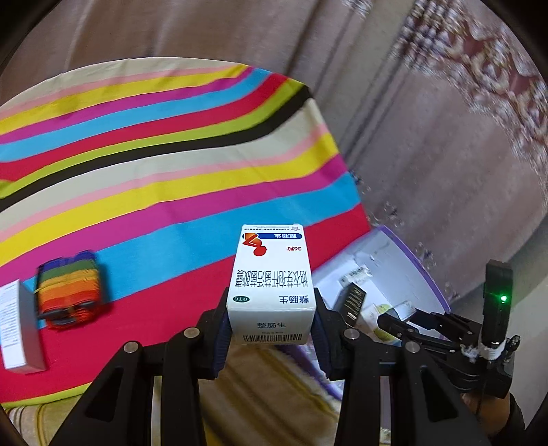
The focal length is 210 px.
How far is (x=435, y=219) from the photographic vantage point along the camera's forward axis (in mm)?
714

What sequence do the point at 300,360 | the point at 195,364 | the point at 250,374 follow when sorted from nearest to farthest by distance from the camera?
1. the point at 195,364
2. the point at 250,374
3. the point at 300,360

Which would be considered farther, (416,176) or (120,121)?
(416,176)

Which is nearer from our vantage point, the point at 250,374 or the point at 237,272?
the point at 237,272

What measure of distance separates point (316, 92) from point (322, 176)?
369 millimetres

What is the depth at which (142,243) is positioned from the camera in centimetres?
20.1

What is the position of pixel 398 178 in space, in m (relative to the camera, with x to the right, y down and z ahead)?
(0.591, -0.267, 0.820)

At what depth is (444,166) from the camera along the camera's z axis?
61.7 cm

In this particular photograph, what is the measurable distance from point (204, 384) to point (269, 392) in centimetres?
4.8

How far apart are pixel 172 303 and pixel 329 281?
0.298 meters

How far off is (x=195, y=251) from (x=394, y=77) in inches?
39.14

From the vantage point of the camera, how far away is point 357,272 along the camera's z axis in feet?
1.289

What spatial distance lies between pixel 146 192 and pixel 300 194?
246mm

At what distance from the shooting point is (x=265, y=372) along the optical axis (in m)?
0.142

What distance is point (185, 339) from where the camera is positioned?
71 millimetres

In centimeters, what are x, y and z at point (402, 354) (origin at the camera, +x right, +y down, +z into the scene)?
(5.2, 4.6, 6.1)

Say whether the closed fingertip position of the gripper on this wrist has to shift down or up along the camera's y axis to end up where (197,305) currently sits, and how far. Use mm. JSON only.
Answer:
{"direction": "down", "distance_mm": 29}

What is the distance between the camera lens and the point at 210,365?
0.063 metres

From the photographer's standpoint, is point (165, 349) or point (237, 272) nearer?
point (165, 349)

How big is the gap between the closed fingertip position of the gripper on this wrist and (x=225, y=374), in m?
0.076

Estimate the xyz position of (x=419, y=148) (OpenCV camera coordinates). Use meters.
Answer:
(0.643, -0.381, 0.682)

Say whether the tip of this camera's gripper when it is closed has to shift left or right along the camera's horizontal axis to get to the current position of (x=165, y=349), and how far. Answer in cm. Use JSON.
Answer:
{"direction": "left", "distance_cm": 3.9}

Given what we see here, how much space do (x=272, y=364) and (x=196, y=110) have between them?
525 mm

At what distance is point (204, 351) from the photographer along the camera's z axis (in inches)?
2.72

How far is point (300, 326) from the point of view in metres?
0.096

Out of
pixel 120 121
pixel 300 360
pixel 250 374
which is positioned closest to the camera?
pixel 250 374

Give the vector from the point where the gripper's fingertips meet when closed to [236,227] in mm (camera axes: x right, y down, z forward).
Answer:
(-42, -46, 129)
